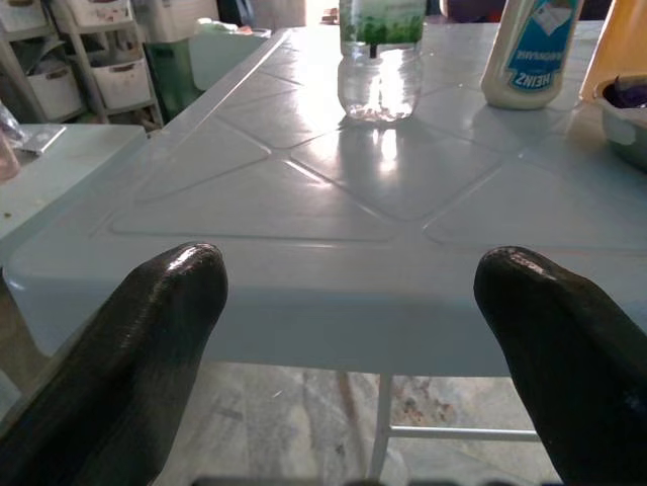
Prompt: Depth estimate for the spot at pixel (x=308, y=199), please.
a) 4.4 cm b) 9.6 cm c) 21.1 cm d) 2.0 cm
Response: c

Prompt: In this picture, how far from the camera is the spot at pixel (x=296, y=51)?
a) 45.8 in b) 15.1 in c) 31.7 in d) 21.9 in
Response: d

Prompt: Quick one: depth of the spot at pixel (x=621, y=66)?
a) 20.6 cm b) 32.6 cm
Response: b

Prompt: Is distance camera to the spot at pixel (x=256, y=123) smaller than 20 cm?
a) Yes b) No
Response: b

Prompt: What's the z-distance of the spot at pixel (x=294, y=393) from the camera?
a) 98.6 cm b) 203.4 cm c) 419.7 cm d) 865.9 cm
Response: a

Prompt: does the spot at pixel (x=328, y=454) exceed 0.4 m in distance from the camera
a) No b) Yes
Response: b

